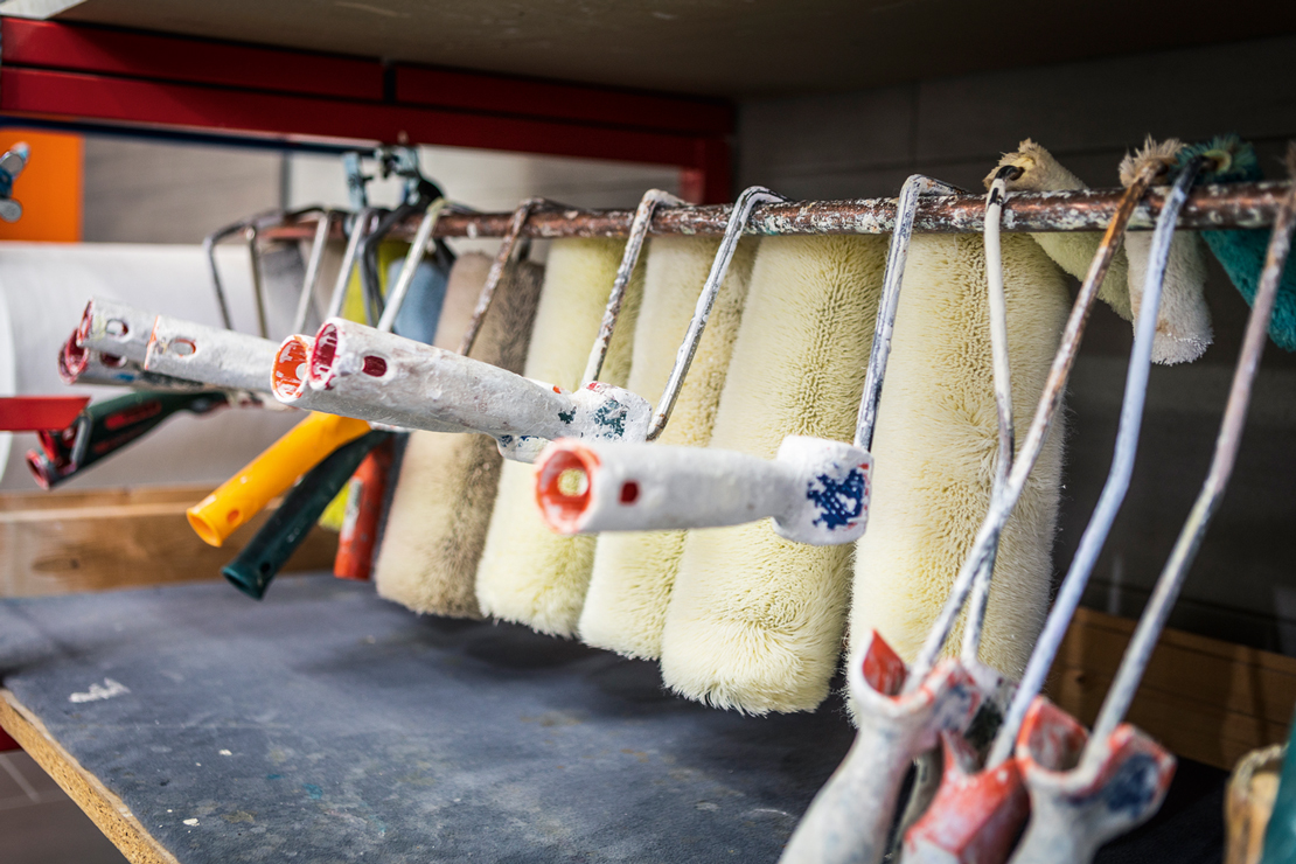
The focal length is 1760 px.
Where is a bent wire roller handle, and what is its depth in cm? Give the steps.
Position in the image: (1032, 434)
Edge pixels: (915, 683), (1141, 178)
Size in pixels = sqrt((1141 - 915)**2 + (683 - 178)**2) = 553 px
True size ~ 20.0 cm
Depth = focal length * true size / size in pixels = 1760 * 20.0 / 553 = 63.7 cm
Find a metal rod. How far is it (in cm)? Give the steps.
Position in the image: (1110, 486)
Edge pixels: (1002, 760), (1199, 160)
Size in pixels = sqrt((1199 - 1002)**2 + (760 - 160)**2) = 632 px
True size ~ 22.0 cm
Depth = focal length * true size / size in pixels = 1760 * 22.0 / 632 = 61.3 cm
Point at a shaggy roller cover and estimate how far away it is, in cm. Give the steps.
Position in the image: (766, 399)
Edge pixels: (739, 710), (824, 239)
Size in pixels = sqrt((824 - 739)**2 + (710 - 239)**2) = 479 px
True size ~ 22.1 cm
Depth = focal length * true size / size in pixels = 1760 * 22.1 / 479 = 81.2 cm
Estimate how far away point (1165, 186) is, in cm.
65.9
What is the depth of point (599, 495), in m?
0.576
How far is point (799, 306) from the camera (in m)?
0.819
